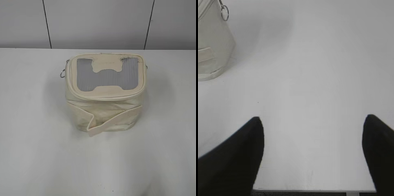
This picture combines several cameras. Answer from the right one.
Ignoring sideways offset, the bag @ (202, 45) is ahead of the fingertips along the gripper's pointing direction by 26.8 cm.
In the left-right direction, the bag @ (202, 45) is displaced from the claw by 19.4 cm to the left.
